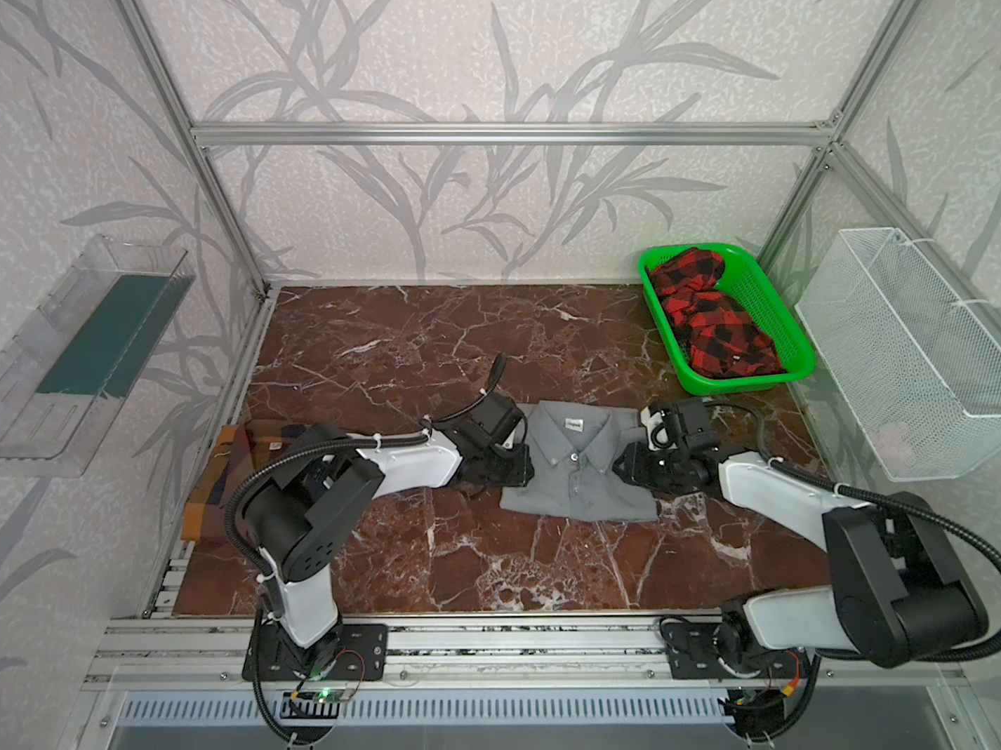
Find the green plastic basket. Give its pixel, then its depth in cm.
(743, 280), 118.2 cm
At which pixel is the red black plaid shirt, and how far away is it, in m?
(719, 338), 1.067 m
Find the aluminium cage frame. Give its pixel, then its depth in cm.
(206, 136), 96.2 cm
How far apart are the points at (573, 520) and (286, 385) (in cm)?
62.8
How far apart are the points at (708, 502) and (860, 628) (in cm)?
46.1
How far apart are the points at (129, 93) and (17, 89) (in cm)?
21.3
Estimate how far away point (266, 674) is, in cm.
73.4
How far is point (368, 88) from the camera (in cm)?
92.8
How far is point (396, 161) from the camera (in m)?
1.040
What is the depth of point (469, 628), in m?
0.789
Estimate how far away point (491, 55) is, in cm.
88.7
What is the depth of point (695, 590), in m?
0.820
